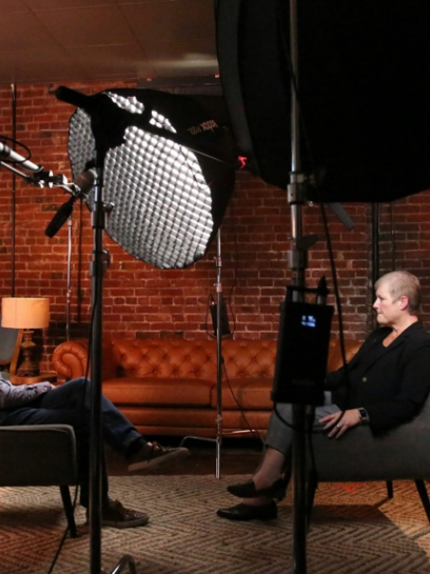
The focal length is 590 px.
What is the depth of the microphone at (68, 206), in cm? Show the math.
Edge pixels: (94, 170), (45, 235)
True span across the line of sight ≈ 18.8 cm
Span in pixels = sqrt((94 - 45)^2 + (235 - 170)^2) = 81 px
Distance from the camera = focal length * true span / span in pixels = 590 * 18.8 / 81 = 136.9 cm
